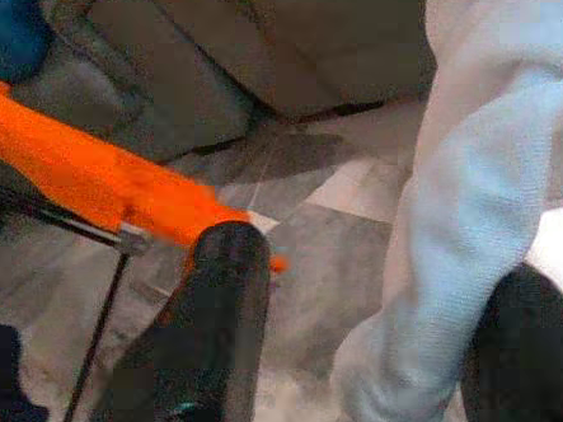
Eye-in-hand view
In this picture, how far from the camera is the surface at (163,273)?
about 1.142 m
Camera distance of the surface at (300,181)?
about 1.066 m
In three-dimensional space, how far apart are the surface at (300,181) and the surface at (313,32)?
about 0.311 m
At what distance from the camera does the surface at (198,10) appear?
about 0.921 m
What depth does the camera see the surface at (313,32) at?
about 0.864 m
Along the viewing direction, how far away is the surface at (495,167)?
about 0.074 m
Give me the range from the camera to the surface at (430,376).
about 0.078 m
